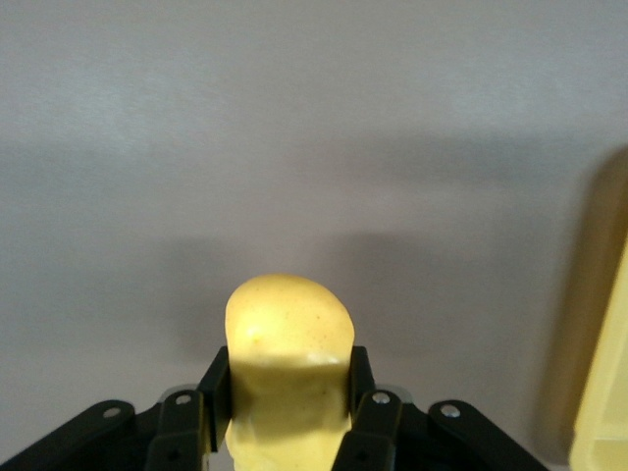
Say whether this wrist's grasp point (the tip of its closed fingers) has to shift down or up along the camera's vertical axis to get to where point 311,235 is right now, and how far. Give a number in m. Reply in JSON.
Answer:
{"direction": "up", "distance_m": 0.065}

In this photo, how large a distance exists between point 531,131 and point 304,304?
0.645ft

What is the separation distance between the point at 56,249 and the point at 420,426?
0.268 m

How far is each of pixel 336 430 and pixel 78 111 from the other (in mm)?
242

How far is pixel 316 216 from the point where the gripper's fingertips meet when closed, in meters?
0.123

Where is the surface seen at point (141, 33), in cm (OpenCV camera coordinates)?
(-10.6, -12.5, 22.9)

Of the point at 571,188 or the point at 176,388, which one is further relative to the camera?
the point at 176,388

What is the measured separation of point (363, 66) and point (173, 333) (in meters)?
0.228

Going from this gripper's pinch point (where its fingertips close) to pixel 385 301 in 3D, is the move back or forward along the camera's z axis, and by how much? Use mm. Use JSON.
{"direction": "forward", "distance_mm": 111}

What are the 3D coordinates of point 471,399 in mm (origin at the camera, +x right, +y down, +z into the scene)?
(122, 126, 298)

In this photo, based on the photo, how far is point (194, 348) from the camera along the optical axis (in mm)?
286

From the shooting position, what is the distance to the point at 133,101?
0.239m

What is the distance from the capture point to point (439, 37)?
0.751 ft

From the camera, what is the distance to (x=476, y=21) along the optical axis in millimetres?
226

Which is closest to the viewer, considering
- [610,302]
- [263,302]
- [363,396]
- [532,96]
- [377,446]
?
[377,446]

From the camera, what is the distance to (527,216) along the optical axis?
25.9 centimetres

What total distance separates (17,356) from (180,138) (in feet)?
0.701

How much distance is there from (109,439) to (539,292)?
278 mm

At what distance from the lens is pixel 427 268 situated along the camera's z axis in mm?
269

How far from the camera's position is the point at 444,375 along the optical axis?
11.49 inches

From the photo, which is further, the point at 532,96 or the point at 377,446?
the point at 532,96

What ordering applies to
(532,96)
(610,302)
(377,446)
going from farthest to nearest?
(610,302) → (532,96) → (377,446)

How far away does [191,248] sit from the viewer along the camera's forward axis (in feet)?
0.868

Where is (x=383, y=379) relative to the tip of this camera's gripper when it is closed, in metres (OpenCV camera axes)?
(0.061, 0.046, 0.129)

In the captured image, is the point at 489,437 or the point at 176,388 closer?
the point at 489,437

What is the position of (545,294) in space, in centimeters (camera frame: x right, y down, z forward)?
(16.6, 4.0, 27.4)

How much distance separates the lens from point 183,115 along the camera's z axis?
0.241m
